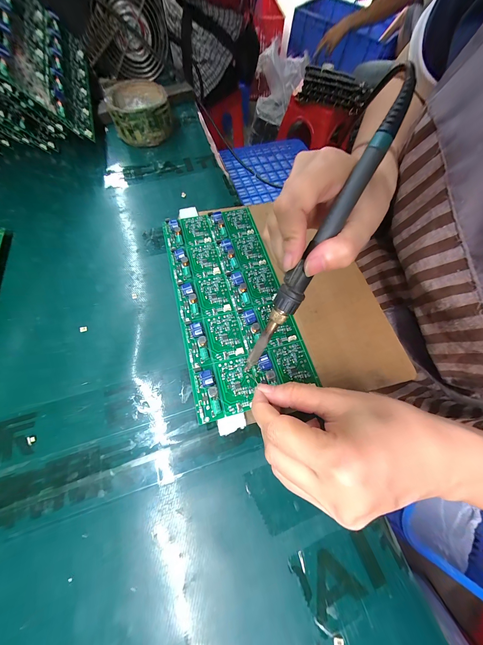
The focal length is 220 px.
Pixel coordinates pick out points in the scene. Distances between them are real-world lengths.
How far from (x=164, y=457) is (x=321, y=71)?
152.5 cm

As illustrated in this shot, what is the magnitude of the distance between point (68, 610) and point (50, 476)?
80 millimetres

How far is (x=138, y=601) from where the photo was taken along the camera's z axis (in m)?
0.145

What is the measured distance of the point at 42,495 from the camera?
165mm

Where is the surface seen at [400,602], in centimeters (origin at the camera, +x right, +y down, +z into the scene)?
(10.4, 18.2, 14.7)

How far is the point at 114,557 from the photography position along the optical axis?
153mm

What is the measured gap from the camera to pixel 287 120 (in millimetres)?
1118

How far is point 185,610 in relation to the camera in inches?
5.64

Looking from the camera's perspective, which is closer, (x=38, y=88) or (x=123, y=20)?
(x=38, y=88)

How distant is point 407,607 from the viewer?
147 millimetres

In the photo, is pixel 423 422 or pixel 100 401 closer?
pixel 423 422

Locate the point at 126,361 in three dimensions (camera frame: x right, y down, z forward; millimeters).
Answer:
(-108, 36, 211)

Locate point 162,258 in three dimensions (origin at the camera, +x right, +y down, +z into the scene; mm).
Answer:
(-93, -75, 264)

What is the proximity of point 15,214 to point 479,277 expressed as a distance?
0.465 m

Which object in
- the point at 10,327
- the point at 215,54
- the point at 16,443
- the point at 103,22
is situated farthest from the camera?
the point at 215,54

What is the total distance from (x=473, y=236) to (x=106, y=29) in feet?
1.737

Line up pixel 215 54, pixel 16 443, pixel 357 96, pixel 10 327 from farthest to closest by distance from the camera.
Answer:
pixel 357 96, pixel 215 54, pixel 10 327, pixel 16 443

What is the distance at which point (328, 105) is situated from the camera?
986mm

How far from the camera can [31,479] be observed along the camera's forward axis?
0.170m

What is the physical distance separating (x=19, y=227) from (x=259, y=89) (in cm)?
163.6

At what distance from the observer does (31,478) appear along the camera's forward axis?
0.558ft

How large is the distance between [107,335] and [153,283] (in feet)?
0.234

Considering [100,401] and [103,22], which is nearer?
[100,401]
